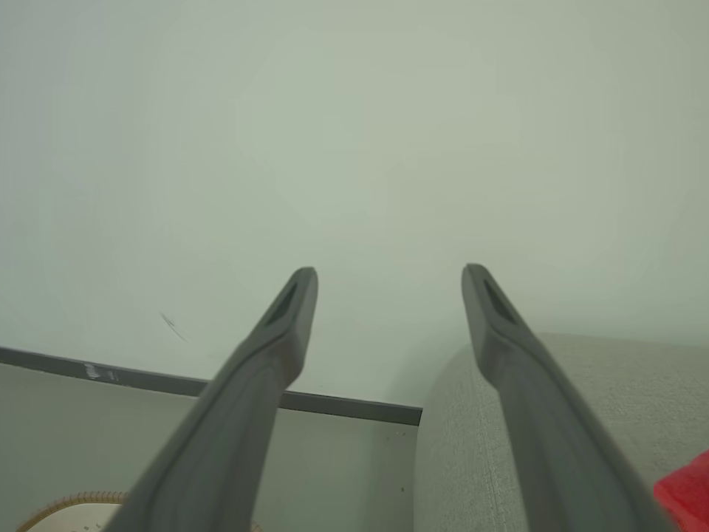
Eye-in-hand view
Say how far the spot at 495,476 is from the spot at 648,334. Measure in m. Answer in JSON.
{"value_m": 0.40}
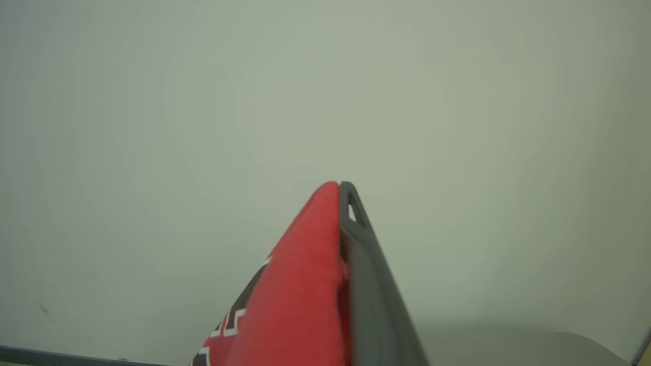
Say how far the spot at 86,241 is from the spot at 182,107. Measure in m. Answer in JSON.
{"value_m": 0.37}
